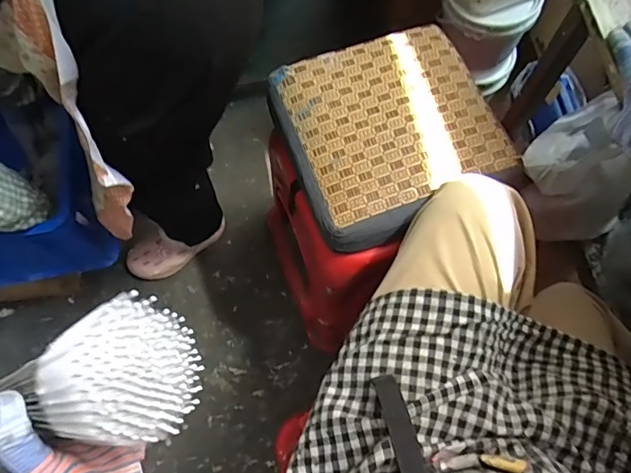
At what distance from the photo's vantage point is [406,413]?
17.92 inches

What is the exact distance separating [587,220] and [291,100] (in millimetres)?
821

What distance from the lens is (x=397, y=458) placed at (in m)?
0.425

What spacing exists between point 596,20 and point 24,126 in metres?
0.934

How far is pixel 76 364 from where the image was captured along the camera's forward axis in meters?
0.276

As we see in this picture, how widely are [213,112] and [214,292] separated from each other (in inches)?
24.22

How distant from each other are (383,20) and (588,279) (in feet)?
2.584

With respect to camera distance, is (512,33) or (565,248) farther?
(565,248)

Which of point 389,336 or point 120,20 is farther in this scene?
point 389,336

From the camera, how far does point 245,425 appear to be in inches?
42.32

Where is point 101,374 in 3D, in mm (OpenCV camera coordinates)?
(-126, 81, 284)

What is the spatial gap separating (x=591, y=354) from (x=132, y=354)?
516mm

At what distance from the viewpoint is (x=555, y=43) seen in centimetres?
66.7

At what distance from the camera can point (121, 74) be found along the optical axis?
0.499 m

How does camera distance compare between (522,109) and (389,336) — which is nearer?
(389,336)

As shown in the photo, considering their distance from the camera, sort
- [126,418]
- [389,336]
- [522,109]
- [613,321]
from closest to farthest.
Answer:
[126,418]
[389,336]
[613,321]
[522,109]

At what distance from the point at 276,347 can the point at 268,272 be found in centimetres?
17.9

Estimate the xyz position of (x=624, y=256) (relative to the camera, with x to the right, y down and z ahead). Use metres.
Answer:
(0.679, 0.043, 1.063)

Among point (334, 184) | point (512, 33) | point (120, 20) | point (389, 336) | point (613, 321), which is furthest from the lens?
point (512, 33)

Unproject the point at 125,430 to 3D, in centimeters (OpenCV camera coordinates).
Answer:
(-11.2, 11.5, 28.5)

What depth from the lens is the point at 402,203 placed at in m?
0.642

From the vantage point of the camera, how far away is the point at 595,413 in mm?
482

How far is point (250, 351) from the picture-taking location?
111.9cm
